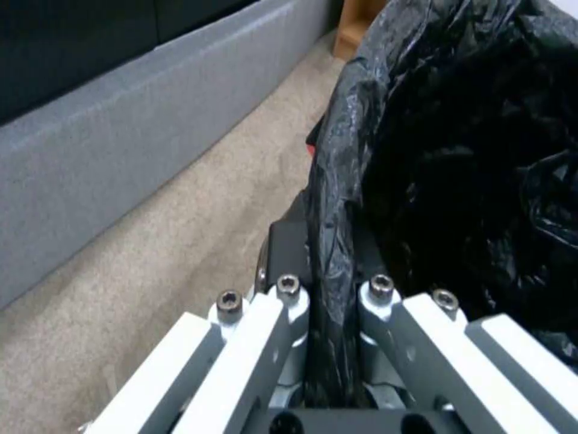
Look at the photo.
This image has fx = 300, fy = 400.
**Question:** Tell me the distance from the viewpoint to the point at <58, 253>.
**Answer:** 417 millimeters

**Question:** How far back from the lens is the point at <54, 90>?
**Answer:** 340 millimeters

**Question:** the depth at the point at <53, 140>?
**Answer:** 344 millimeters

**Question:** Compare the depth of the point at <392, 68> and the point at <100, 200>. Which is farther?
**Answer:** the point at <100, 200>

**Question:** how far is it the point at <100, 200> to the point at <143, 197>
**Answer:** 83 millimeters

